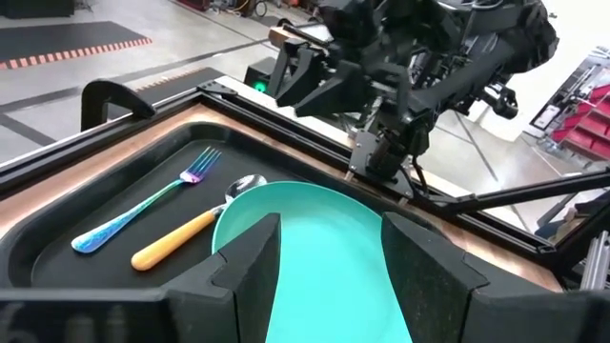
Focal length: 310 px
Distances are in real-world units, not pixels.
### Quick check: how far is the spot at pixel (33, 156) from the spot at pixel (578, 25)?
Estimated: 5.790 m.

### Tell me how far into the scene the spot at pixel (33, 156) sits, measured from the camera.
The spot at pixel (33, 156) sits about 0.316 m away.

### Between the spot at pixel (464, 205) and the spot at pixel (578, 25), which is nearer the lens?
I'd say the spot at pixel (464, 205).

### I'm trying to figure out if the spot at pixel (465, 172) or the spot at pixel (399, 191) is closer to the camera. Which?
The spot at pixel (399, 191) is nearer the lens.

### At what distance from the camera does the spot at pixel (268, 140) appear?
0.559 m from the camera.

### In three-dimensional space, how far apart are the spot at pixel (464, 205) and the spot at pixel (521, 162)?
4.907 m

